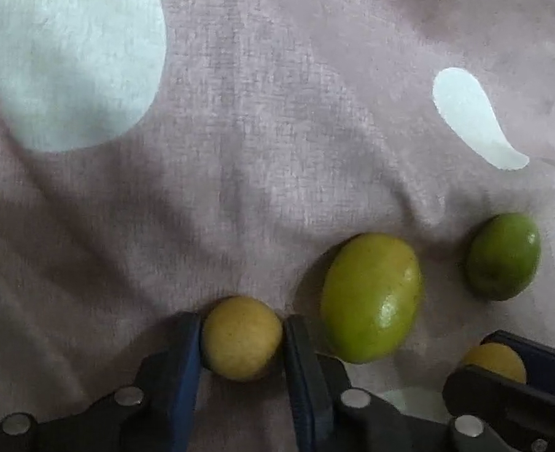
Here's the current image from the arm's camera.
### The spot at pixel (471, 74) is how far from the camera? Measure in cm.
18.1cm

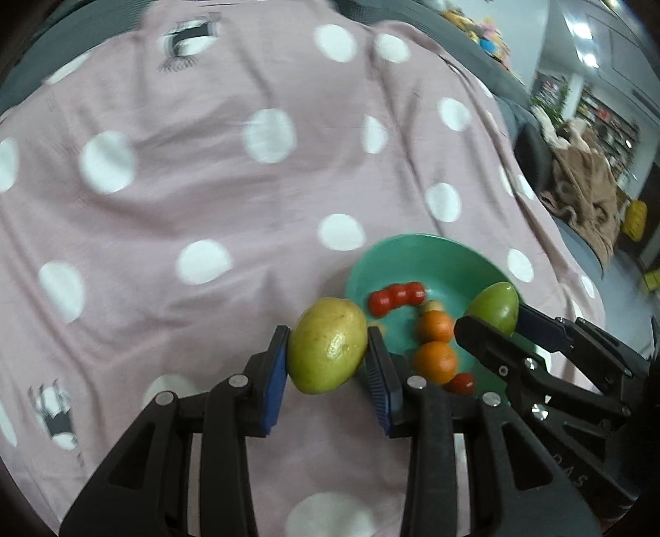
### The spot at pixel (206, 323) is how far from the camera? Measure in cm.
25.1cm

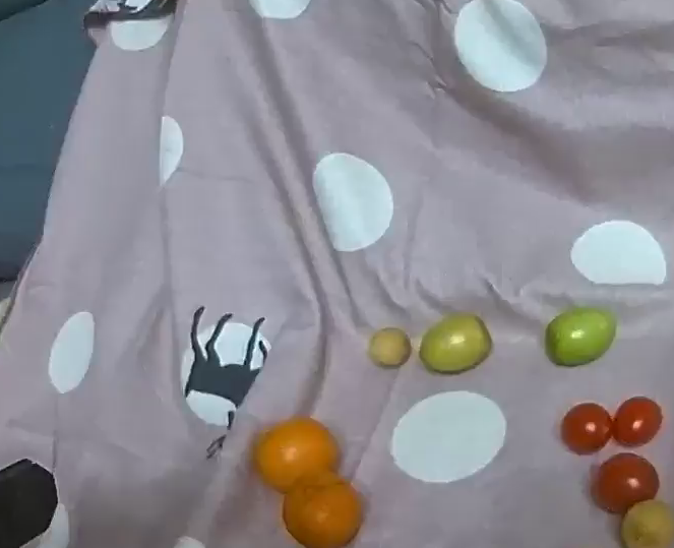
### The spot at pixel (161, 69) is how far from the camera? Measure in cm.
54.2cm

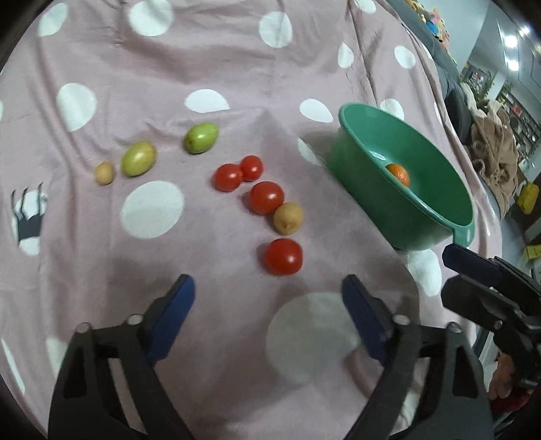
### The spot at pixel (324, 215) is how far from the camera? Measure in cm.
18.3cm

